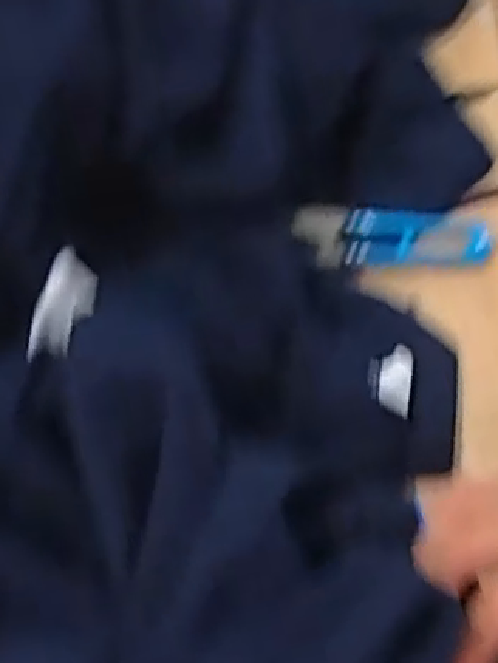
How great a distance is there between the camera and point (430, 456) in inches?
17.21

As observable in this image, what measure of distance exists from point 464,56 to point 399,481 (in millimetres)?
279

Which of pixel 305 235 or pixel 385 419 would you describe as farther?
pixel 305 235

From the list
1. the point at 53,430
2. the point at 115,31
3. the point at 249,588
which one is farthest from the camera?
the point at 115,31

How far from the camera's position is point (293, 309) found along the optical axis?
44.6cm

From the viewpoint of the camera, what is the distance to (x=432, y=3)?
22.71 inches

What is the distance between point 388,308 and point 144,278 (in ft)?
0.457

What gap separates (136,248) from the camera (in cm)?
42.0

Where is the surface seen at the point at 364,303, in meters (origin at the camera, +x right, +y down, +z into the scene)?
(0.061, -0.014, 0.484)

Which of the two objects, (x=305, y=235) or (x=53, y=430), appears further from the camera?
(x=305, y=235)

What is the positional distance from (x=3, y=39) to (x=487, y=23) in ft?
0.989

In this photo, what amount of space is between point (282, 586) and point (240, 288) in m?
0.152

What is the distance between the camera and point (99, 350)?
15.47 inches

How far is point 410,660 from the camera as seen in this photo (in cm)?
32.5

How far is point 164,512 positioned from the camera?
1.162 feet

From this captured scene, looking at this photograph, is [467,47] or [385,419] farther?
[467,47]

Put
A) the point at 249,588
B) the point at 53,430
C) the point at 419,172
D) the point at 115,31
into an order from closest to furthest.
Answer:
1. the point at 249,588
2. the point at 53,430
3. the point at 115,31
4. the point at 419,172

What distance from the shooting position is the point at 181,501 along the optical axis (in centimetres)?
35.9

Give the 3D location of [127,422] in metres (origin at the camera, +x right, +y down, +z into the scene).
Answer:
(-0.048, 0.038, 0.375)

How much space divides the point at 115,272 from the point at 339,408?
119 millimetres

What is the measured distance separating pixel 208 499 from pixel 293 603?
0.057m

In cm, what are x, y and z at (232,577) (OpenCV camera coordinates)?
(-0.6, 9.2, 33.6)

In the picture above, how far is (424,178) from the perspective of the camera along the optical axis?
51.6 centimetres
